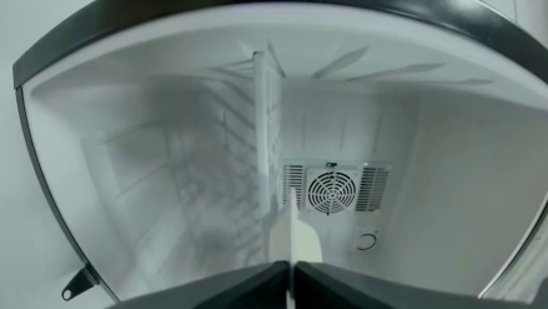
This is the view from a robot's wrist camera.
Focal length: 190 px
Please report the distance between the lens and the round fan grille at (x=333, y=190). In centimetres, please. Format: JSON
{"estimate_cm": 30.2}
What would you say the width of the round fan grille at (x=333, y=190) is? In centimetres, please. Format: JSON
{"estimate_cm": 7.7}
